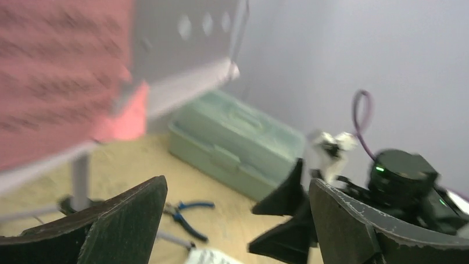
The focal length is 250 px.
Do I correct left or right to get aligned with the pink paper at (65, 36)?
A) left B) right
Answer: A) left
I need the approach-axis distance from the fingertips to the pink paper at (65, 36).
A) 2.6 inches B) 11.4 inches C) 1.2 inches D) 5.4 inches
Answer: A) 2.6 inches
